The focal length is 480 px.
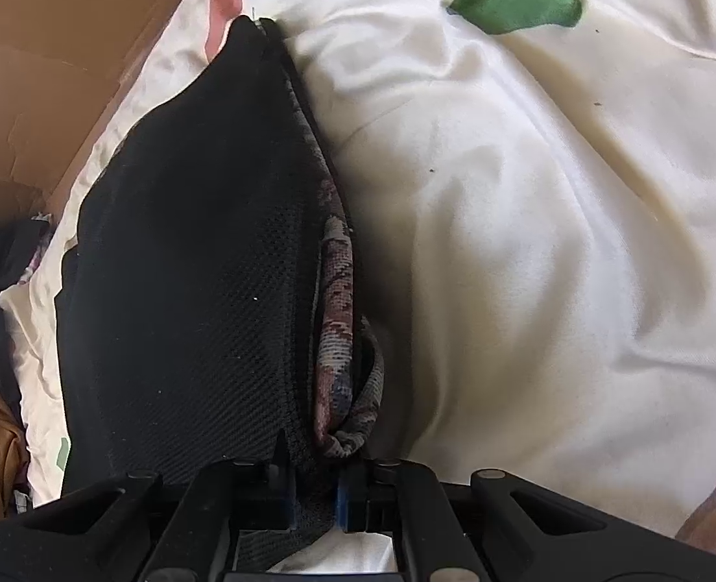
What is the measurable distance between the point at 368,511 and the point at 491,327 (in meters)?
0.074

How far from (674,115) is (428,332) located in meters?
0.104

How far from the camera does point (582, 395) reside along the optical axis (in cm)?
11.9

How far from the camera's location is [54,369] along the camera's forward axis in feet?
1.511

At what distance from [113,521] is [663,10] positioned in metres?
0.189

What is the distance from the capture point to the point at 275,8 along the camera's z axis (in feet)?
0.826

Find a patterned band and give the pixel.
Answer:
[337,302]

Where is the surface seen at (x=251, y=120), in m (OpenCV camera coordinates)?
(-0.040, -0.067, 0.176)

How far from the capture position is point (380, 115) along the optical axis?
18.5cm

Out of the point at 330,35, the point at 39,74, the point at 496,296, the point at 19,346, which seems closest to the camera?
the point at 496,296

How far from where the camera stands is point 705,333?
0.096m

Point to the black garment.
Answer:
(191, 275)

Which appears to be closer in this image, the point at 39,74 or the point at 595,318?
the point at 595,318

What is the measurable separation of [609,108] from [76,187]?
53.8cm

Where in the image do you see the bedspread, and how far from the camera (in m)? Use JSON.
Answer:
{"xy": [548, 210], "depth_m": 0.133}

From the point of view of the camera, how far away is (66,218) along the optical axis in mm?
488

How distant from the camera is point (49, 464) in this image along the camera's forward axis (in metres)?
0.448

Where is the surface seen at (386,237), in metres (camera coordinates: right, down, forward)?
(0.010, -0.020, 0.175)

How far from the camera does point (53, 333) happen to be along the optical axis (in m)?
0.473

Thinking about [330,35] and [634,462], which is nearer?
[634,462]
